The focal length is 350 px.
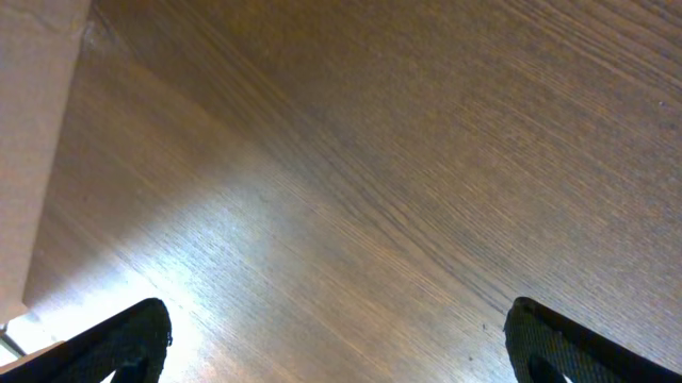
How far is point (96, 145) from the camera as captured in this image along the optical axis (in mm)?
347

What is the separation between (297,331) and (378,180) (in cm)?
16.2

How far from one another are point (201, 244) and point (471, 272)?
24.1 centimetres

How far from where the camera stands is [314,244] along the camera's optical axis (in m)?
0.29

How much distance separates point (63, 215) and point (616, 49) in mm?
524

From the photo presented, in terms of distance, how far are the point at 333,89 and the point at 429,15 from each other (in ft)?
0.27

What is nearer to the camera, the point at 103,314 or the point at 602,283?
the point at 602,283

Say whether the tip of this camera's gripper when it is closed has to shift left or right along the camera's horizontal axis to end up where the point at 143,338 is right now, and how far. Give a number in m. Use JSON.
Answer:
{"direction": "left", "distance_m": 0.047}

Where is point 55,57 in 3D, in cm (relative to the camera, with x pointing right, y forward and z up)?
(-26.8, 32.0, 12.6)

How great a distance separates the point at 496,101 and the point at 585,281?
0.13m

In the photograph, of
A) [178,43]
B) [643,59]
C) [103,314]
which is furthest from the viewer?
[103,314]

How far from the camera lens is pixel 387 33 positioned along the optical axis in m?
0.23

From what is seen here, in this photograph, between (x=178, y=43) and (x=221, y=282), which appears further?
(x=221, y=282)

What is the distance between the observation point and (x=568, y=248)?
0.23 metres

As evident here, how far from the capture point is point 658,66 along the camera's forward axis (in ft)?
0.63

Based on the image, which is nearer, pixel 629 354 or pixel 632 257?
pixel 629 354

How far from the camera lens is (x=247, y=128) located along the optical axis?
28.4cm

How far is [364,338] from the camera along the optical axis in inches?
11.52

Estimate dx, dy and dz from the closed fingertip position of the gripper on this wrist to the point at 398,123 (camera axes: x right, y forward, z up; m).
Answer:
(0.040, 0.149, 0.082)

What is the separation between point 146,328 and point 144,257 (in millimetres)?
321

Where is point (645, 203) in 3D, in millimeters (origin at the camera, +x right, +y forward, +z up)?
(183, 207, -7)

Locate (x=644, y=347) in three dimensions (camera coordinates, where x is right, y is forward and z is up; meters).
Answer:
(0.198, 0.225, -0.102)

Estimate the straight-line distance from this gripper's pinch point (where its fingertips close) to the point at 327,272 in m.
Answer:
0.20

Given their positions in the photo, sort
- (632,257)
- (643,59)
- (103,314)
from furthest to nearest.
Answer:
(103,314)
(632,257)
(643,59)

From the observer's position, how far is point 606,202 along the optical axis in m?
0.21

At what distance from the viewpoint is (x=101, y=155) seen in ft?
1.14

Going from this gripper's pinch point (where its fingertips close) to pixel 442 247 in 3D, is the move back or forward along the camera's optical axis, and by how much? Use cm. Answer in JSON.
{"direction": "forward", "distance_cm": 15.8}
